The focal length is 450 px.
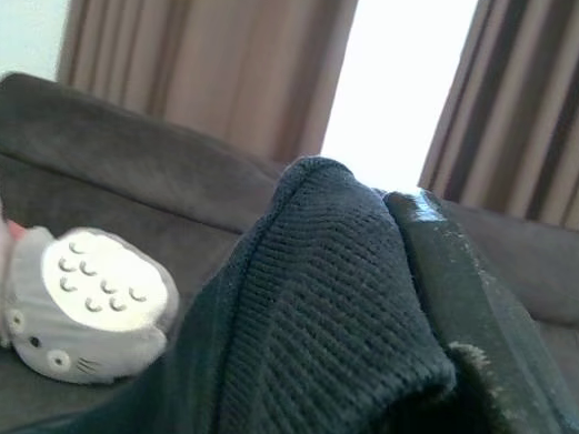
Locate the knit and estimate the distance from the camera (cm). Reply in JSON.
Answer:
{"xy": [331, 318], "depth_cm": 6.2}

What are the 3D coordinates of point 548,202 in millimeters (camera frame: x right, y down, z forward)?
(669, -38, 1129)

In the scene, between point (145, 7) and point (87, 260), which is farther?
point (145, 7)

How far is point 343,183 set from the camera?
0.08 metres

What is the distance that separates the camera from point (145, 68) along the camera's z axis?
1311 mm

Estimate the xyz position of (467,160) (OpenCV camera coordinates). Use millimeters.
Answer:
(470, -150, 1163)

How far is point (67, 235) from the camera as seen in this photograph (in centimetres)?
83.6

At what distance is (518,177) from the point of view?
3.719 ft

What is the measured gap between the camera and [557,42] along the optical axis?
42.07 inches

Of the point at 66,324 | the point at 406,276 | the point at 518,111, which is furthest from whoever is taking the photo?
the point at 518,111

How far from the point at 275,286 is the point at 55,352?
817 millimetres

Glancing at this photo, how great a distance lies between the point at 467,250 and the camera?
0.07m

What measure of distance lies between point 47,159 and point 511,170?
1.14m

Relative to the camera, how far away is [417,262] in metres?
0.07

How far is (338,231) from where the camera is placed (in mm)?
69

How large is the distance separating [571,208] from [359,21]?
0.74 m

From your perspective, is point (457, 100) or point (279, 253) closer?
point (279, 253)

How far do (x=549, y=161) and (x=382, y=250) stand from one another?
4.125 ft
